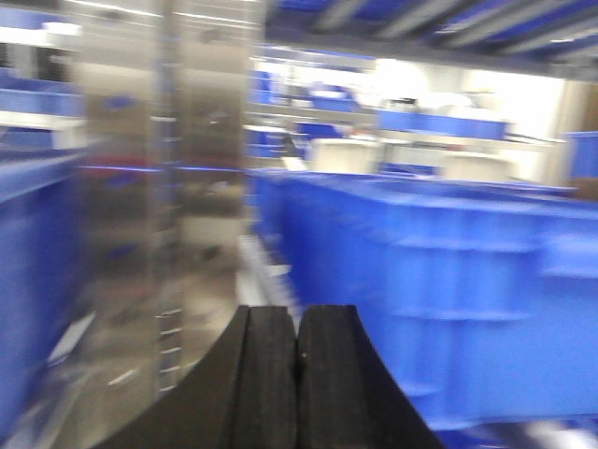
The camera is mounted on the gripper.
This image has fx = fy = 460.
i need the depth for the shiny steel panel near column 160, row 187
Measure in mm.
The camera is 298 mm from the shiny steel panel near column 160, row 187.

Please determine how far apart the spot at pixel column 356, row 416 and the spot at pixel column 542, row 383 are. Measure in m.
approx 0.335 m

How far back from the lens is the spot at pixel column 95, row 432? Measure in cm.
I'd say 32.4 cm.

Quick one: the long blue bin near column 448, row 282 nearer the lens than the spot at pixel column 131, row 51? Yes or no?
no

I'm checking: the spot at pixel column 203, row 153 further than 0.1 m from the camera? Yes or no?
yes

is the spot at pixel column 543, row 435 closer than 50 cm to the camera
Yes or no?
yes

